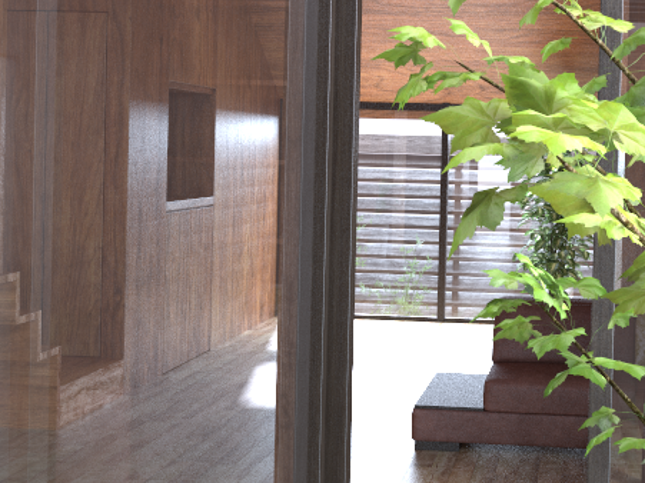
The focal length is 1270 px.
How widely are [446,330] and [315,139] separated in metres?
6.11

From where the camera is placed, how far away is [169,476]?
1.79 m

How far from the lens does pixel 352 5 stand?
103 inches

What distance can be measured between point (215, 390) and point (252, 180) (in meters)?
0.37

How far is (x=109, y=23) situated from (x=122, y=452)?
52 cm

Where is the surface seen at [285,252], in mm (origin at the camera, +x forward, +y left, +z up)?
(2394, 67, -19)

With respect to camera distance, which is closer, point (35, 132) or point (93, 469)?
point (35, 132)

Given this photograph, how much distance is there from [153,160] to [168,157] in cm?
5

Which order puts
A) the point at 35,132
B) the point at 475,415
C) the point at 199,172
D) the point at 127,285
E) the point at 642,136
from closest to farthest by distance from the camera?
the point at 642,136 → the point at 35,132 → the point at 127,285 → the point at 199,172 → the point at 475,415

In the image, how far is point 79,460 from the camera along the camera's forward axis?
1.48 m

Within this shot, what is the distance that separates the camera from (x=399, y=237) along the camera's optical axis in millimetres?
9069

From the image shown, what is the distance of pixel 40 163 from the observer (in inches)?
52.6

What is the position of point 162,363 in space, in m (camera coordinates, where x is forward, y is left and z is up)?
(1.74, 0.21, -0.16)

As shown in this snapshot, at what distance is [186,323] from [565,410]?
3480 millimetres

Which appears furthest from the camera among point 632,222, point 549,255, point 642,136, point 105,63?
point 549,255

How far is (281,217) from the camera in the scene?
235cm

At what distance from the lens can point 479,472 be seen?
16.0ft

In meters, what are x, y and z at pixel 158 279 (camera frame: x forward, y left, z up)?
(1.70, 0.21, -0.05)

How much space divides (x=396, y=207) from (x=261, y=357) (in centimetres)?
685

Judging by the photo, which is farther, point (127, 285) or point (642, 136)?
point (127, 285)

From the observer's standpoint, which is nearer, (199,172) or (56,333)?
(56,333)

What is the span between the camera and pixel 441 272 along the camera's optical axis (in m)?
8.99

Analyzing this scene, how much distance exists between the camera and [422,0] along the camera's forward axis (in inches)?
311
